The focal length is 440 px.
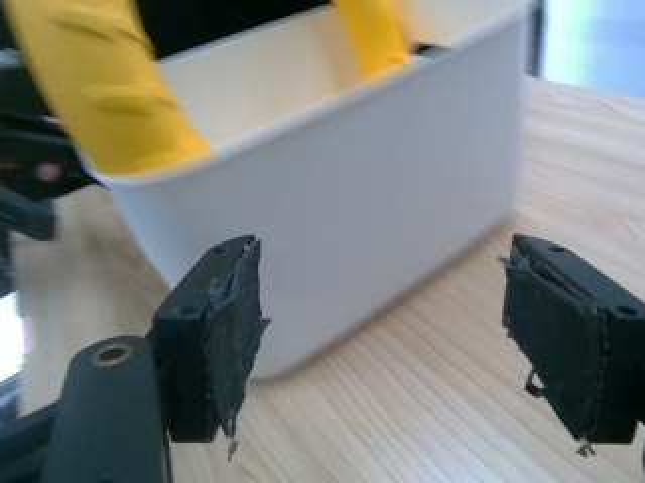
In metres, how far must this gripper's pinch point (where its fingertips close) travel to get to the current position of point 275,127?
0.09

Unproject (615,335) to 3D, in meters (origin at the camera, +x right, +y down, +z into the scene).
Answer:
(0.046, 0.015, 0.065)

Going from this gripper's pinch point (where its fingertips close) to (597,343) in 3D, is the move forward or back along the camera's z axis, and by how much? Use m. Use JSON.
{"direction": "back", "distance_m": 0.045}

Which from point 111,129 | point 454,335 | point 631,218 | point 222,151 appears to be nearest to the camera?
point 222,151

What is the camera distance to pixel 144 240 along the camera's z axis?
0.653 feet

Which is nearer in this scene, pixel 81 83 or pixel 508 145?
pixel 81 83

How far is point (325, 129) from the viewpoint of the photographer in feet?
0.61

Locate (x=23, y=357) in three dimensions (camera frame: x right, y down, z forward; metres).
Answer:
(-0.215, 0.084, 0.326)

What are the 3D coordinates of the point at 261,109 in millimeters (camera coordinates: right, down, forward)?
(-49, -107, 358)

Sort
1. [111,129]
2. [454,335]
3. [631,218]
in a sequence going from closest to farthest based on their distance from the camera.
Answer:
[111,129] < [454,335] < [631,218]

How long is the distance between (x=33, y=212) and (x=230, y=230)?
0.18m

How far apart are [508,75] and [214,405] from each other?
0.793 ft

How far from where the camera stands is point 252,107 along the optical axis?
354 mm

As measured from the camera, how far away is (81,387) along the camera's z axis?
2.41 inches

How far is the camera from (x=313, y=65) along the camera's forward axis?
36.5 cm

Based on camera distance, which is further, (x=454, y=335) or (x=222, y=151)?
(x=454, y=335)

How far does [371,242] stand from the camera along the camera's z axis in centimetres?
24.3

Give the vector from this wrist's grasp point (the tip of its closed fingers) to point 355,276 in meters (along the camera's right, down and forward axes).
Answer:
(0.004, 0.014, 0.139)

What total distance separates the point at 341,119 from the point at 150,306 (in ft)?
0.75

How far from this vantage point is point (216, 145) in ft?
1.14

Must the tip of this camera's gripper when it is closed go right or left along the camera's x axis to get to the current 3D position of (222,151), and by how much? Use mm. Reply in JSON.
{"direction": "left", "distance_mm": 53}

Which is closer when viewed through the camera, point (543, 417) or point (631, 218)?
point (543, 417)

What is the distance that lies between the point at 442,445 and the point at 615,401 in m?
0.16

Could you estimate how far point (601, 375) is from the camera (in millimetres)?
67

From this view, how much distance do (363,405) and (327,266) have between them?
7.8 centimetres

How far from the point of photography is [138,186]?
0.17 metres

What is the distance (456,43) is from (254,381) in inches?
8.46
